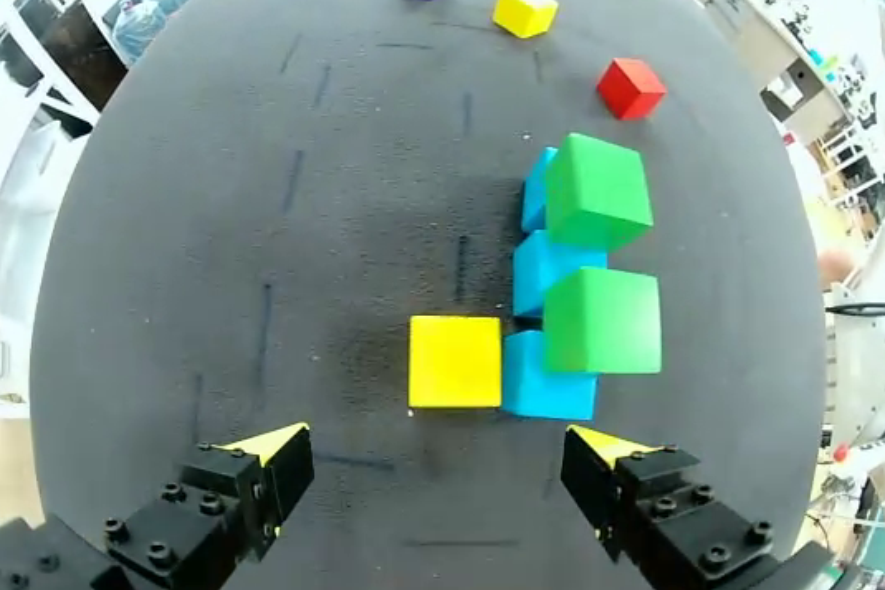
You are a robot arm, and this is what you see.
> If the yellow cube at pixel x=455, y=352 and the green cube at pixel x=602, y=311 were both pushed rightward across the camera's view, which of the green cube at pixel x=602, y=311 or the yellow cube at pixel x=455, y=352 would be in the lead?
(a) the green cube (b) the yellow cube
(a)
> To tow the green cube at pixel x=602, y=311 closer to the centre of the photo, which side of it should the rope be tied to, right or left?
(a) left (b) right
(a)
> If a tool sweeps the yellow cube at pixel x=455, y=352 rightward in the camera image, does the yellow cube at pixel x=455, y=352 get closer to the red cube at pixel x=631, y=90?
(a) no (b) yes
(b)
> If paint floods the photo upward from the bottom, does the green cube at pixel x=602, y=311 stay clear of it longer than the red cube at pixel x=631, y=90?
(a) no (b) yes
(a)
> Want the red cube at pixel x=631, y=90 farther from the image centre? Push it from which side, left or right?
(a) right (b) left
(b)
